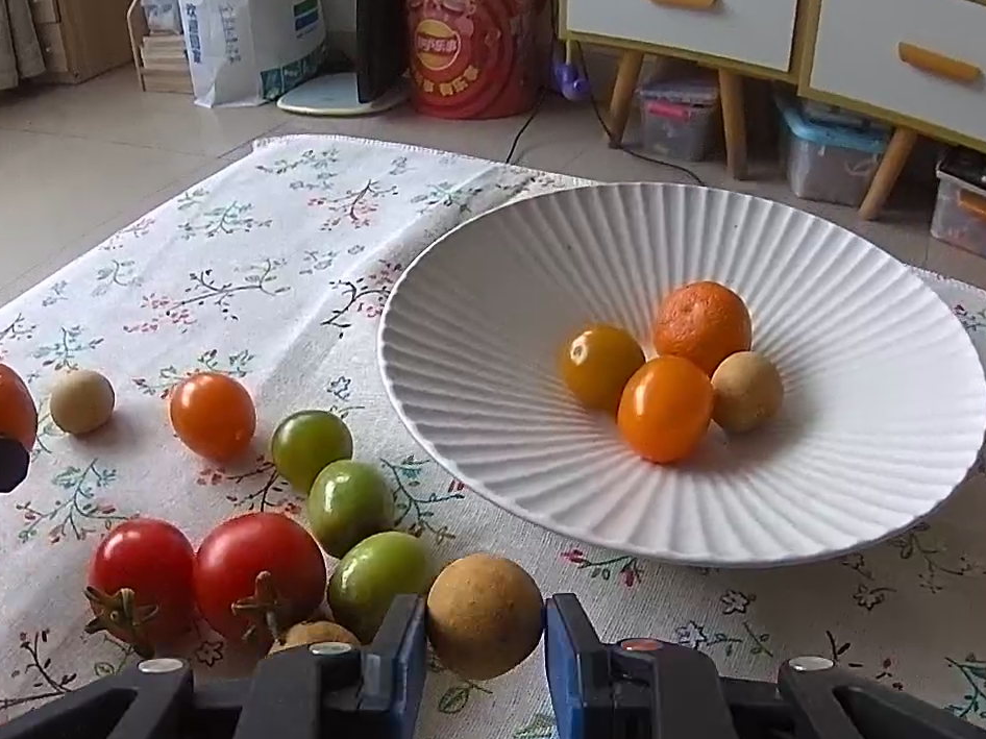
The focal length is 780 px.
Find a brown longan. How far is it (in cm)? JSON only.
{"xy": [485, 614], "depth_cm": 13.3}
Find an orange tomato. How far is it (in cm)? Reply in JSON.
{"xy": [214, 416], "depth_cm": 26.2}
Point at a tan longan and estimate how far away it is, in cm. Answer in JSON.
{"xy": [80, 400], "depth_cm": 27.9}
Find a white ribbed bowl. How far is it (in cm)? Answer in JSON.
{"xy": [854, 497], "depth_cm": 20.6}
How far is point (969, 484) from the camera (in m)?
0.254
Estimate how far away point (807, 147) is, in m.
1.070
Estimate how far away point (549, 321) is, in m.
0.297
